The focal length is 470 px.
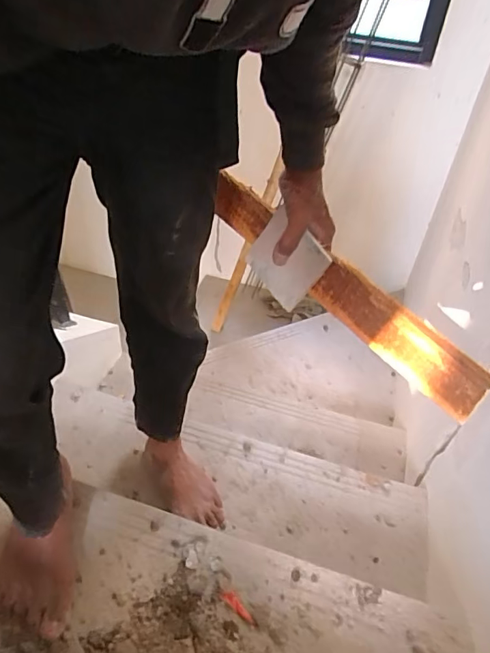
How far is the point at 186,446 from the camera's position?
37.75 inches

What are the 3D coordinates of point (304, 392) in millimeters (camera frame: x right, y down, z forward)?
(195, 220, 1549)

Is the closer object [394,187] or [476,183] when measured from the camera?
[476,183]

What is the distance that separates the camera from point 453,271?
3.885 ft

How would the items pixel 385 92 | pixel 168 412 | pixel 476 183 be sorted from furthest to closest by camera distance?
1. pixel 385 92
2. pixel 476 183
3. pixel 168 412

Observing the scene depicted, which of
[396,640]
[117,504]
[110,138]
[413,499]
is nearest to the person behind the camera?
[110,138]

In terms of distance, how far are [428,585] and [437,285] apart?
2.623ft

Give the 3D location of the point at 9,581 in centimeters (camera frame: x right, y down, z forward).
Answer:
(-29.3, 31.9, 58.5)

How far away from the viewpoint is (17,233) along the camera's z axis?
0.33m

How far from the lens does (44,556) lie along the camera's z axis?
612mm

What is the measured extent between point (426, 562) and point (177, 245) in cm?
69.8

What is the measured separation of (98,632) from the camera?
1.858 feet

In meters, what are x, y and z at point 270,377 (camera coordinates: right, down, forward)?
(0.086, 0.170, 1.571)

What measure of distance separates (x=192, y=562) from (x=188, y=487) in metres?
0.24

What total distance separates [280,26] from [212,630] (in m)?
0.63

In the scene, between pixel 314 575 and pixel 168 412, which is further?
pixel 168 412

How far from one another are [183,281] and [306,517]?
0.53 m

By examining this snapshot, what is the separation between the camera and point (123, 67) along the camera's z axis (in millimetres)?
402

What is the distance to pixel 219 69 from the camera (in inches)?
17.03

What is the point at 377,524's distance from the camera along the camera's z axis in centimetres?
87.0

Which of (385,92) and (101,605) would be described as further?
(385,92)

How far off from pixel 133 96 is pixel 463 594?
2.433ft

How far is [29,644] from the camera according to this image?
551 millimetres
